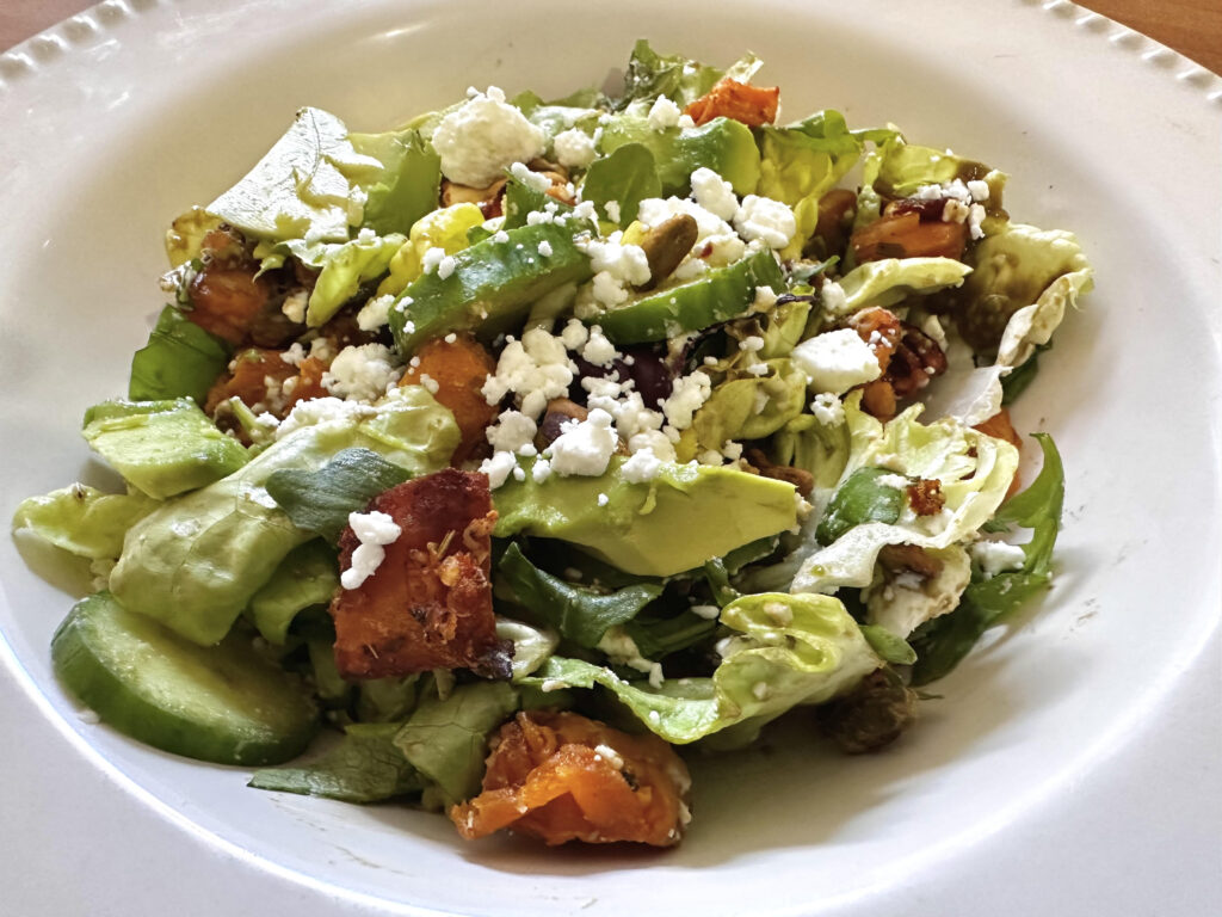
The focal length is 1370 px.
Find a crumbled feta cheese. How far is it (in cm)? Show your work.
Location: (486, 140)
Edge pixels: (438, 154), (535, 124)
Size in pixels = √((535 - 438)² + (154 - 124)²) = 102 px
Physical size ≈ 2.1 cm
Distance from the camera = focal length × physical size / size in pixels = 1370 × 2.1 / 102 = 28.2 cm
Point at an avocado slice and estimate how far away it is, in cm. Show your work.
Location: (649, 515)
Edge pixels: (498, 512), (796, 515)
Size in pixels = √((796 - 498)² + (515 - 512)²) = 298 px
Physical size ≈ 5.0 cm
Distance from the camera = focal length × physical size / size in pixels = 1370 × 5.0 / 298 = 23.0 cm
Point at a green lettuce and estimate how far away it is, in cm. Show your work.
Location: (250, 524)
Edge pixels: (124, 605), (430, 395)
Size in pixels = √((430 - 124)² + (605 - 395)²) = 371 px
Physical size ≈ 6.1 cm
Distance from the camera = focal length × physical size / size in pixels = 1370 × 6.1 / 371 = 22.5 cm
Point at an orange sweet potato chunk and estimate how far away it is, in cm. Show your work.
Location: (579, 783)
Edge pixels: (455, 806), (687, 788)
Size in pixels = √((687 - 455)² + (806 - 788)²) = 233 px
Physical size ≈ 3.6 cm
Distance from the camera = focal length × physical size / size in pixels = 1370 × 3.6 / 233 = 21.2 cm
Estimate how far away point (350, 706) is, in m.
0.236
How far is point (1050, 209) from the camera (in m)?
0.287
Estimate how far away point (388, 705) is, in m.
0.229
